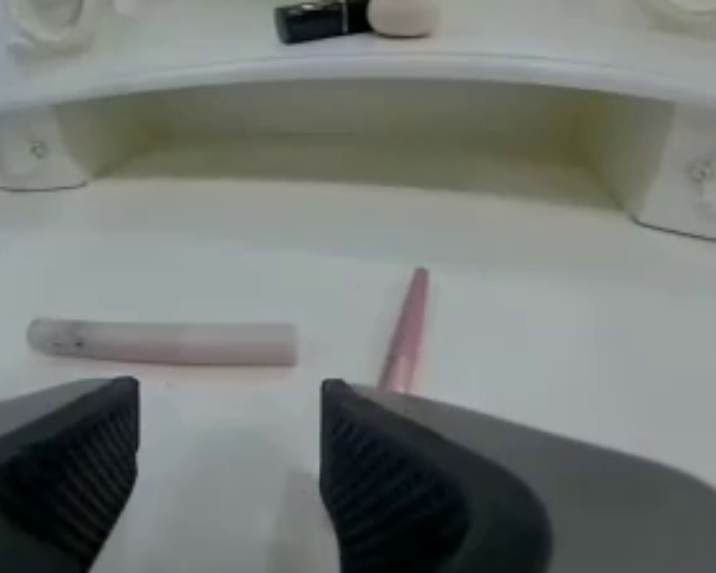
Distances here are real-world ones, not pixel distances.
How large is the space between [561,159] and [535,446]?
0.831 feet

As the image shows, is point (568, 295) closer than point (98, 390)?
No

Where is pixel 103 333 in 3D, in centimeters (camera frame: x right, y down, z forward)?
(-10.6, 2.5, 14.4)

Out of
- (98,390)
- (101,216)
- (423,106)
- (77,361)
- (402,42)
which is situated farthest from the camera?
(423,106)

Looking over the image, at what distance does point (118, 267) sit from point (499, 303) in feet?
0.644

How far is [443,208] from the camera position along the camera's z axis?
23.4 cm

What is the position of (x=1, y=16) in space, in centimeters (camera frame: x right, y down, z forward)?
(-36.0, -27.2, 22.1)

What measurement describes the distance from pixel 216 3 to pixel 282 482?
1.049 ft

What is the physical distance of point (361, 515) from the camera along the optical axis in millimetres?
89

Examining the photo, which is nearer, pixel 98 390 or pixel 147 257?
pixel 98 390

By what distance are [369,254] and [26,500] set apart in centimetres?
17.6

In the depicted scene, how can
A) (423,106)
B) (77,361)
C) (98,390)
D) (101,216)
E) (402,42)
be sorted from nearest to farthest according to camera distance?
(98,390) < (77,361) < (402,42) < (101,216) < (423,106)

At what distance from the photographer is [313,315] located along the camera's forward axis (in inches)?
6.93

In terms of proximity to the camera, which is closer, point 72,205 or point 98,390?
point 98,390

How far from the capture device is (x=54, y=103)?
181 millimetres

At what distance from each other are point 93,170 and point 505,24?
0.340m

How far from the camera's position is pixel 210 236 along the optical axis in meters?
0.213

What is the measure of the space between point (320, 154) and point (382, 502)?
0.245 metres

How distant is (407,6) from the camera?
0.570 ft

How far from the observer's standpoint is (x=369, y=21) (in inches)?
7.51

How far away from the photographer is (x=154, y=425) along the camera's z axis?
5.23 inches

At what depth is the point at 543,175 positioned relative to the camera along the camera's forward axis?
259mm

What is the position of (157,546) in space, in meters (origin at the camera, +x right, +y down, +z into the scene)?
(-0.056, 0.086, 0.105)
